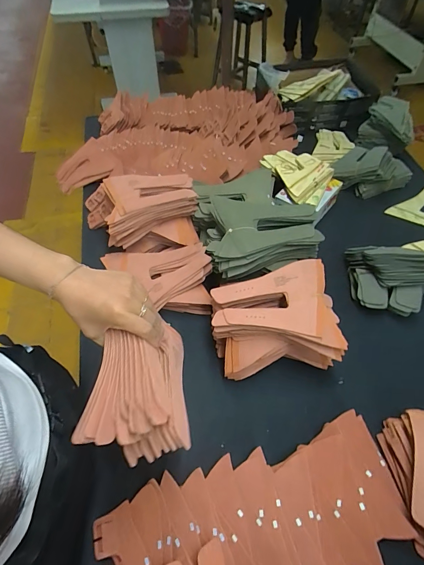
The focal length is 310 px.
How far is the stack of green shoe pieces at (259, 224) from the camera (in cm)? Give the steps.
Edges: (201, 241), (314, 207)
Physical size ≈ 25.1 cm
Size in the image = √((314 - 201)² + (241 - 207)²) = 118 px
Distance from the camera = focal length · physical size / size in the image = 310 · 25.1 / 118 = 65.9 cm
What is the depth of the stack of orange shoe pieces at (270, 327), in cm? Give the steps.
Edges: (217, 353), (337, 316)
Physical size ≈ 22.6 cm
Size in the image = √((337 - 217)² + (353 - 316)²) = 126 px
Distance from the camera = focal length · physical size / size in the image = 310 · 22.6 / 126 = 55.6 cm
